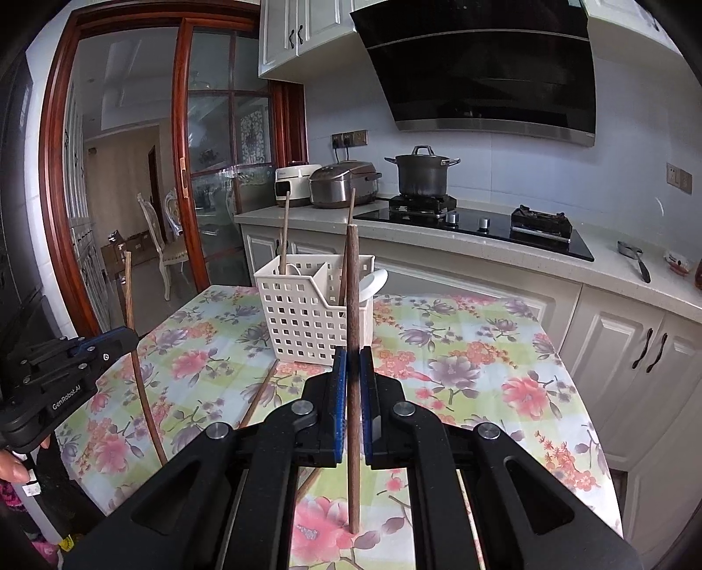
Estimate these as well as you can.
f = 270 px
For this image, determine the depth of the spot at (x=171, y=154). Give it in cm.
358.9 cm.
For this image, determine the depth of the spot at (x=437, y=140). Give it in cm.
110.9 cm.
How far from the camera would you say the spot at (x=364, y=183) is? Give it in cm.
120.8 cm.
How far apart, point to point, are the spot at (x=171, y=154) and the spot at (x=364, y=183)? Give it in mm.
4493 mm.
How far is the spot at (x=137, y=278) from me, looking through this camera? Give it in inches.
121.8 in.
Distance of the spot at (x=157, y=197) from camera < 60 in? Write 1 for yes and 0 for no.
0
